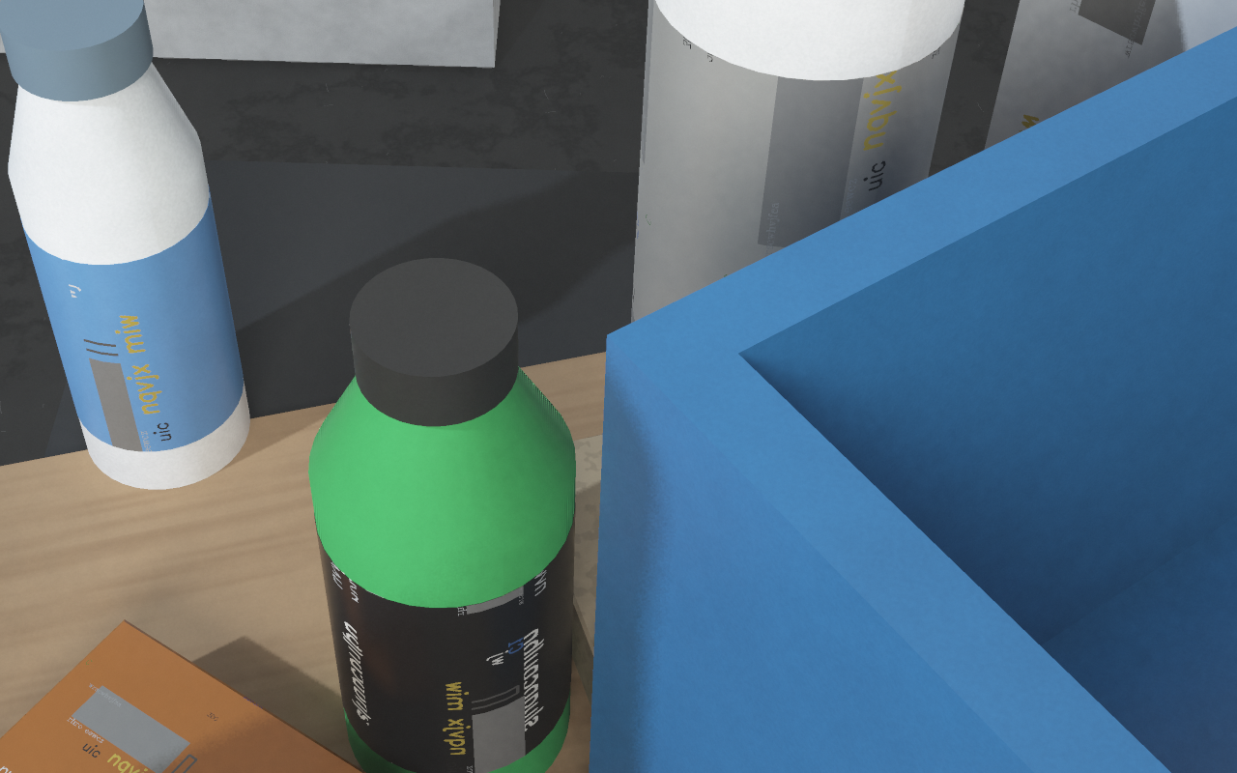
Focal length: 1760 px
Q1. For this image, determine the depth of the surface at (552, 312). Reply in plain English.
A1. The surface at (552, 312) sits about 50.4 centimeters away.

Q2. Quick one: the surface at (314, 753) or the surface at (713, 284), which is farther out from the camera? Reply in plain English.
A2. The surface at (314, 753), it's more distant.

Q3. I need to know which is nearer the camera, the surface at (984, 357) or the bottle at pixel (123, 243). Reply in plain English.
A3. Pretty sure it's the surface at (984, 357).

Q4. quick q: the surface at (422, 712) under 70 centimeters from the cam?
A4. Yes.

